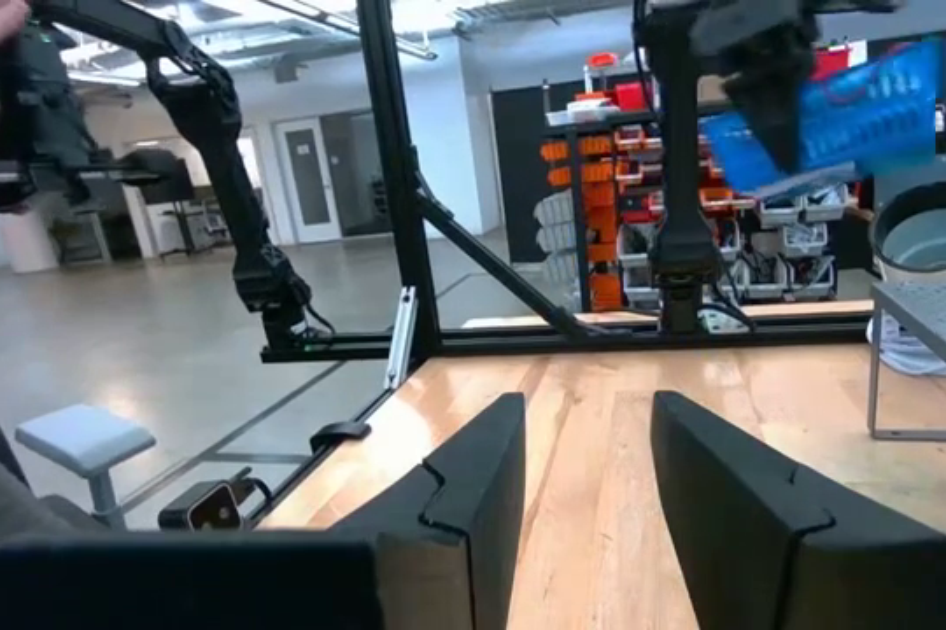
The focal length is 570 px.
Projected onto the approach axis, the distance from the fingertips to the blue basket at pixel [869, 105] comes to 301 millimeters.
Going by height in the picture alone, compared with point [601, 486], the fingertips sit higher.
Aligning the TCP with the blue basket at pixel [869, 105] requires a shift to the right.
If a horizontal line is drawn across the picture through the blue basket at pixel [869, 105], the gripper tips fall below it.
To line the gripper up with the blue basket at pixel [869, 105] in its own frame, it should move 212 millimeters to the right and 56 millimeters up.
